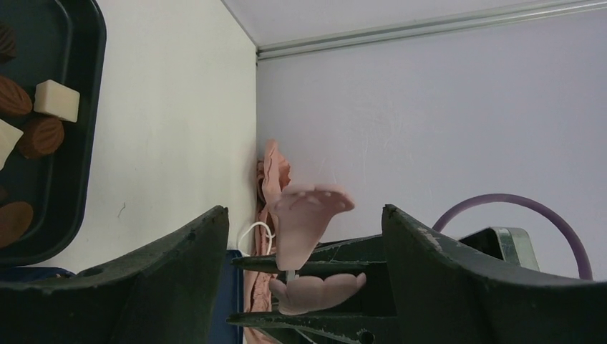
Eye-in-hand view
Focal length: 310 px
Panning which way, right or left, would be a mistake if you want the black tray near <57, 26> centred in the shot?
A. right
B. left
A
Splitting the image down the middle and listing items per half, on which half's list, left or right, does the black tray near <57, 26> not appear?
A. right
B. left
A
